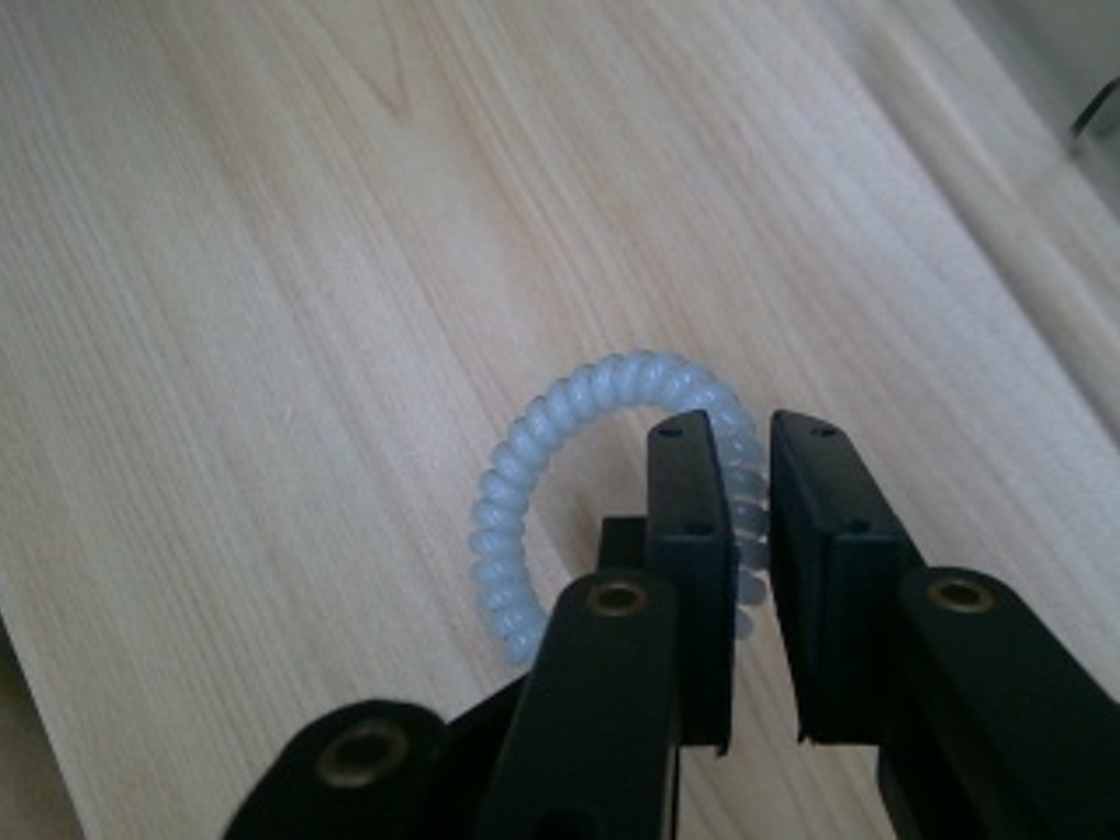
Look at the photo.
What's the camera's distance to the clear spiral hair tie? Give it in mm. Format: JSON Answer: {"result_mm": 124}
